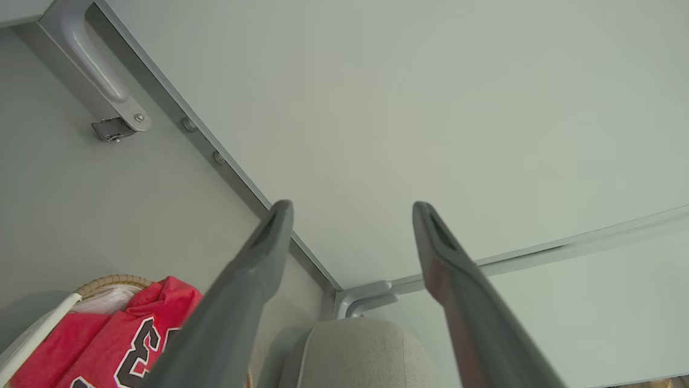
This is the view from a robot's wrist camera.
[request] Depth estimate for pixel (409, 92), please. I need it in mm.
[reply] That's 560mm.
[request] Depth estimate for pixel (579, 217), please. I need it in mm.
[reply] That's 704mm.
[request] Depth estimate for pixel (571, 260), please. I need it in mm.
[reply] That's 801mm.
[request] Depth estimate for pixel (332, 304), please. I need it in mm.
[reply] That's 1045mm.
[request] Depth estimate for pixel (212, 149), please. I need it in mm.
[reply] That's 765mm.
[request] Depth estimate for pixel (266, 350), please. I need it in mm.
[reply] That's 700mm.
